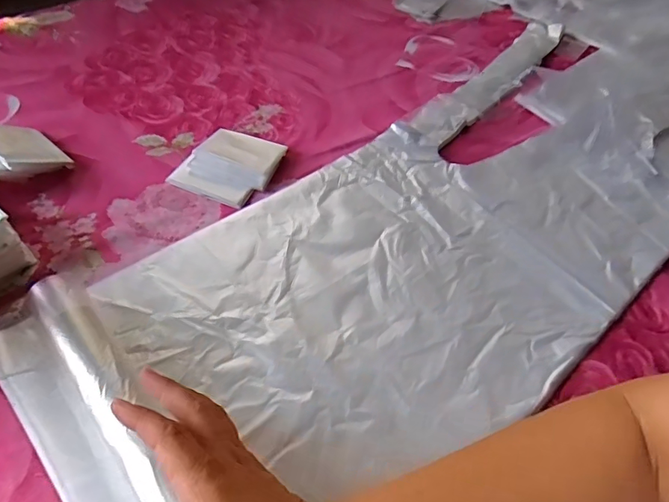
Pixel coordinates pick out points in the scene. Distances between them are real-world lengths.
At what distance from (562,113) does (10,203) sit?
62.9cm

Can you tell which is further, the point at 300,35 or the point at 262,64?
the point at 300,35

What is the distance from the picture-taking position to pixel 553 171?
538 millimetres

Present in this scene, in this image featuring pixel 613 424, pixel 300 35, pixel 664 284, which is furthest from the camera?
pixel 300 35

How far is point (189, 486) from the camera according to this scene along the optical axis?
234 millimetres

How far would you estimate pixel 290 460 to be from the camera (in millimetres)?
322

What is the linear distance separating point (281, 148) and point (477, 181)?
0.22 m

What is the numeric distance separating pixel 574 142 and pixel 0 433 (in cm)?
63.1

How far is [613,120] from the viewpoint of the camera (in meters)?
0.58

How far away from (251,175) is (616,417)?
37.0cm

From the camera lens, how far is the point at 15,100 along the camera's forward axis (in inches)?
21.04

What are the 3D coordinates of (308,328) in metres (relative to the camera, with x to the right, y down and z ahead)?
(-0.021, 0.065, 0.384)

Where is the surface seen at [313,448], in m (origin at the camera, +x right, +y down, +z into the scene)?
(-0.015, 0.140, 0.328)

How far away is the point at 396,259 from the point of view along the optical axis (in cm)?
44.2

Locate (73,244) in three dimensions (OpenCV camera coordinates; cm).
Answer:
(-23.8, -0.6, 41.9)

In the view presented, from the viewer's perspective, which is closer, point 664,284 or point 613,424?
point 613,424

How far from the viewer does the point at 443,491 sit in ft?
0.81

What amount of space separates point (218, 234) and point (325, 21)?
17.27 inches

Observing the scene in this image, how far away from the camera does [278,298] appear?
0.40 meters

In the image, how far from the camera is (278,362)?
36.4 cm

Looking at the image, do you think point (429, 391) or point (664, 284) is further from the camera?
point (664, 284)

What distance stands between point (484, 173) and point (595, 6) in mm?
494

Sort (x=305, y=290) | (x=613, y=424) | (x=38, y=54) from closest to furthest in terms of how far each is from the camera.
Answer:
1. (x=613, y=424)
2. (x=305, y=290)
3. (x=38, y=54)
